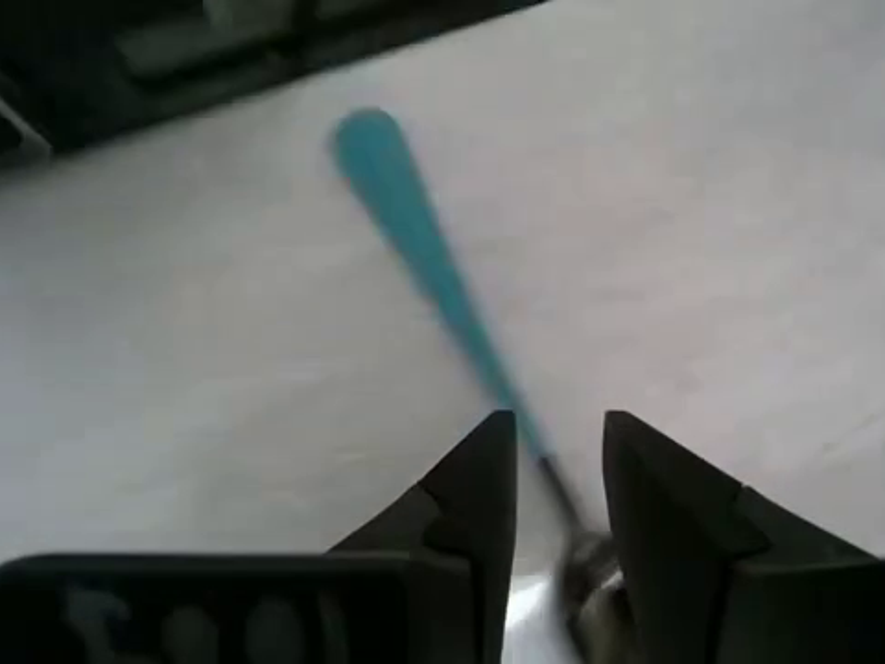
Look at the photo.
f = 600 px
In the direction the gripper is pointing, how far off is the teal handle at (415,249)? 0.061 metres
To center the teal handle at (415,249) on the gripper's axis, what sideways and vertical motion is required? 0.034 metres left, 0.021 metres up
